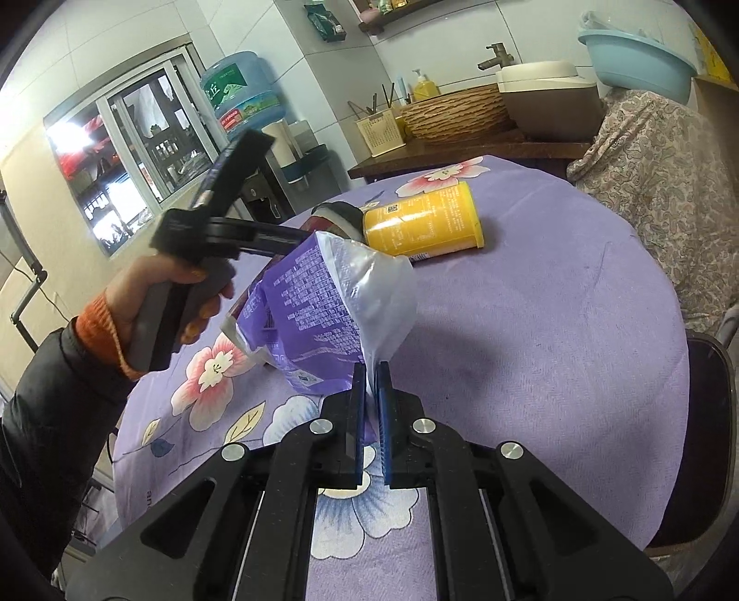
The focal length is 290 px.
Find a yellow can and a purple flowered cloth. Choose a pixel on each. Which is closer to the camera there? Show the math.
Yellow can: at (439, 222), depth ≈ 24.8 cm
Purple flowered cloth: at (548, 339), depth ≈ 16.5 cm
Depths: 16.5 < 24.8
Answer: purple flowered cloth
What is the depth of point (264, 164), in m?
0.877
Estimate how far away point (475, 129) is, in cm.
62.5
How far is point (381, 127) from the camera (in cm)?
88.9
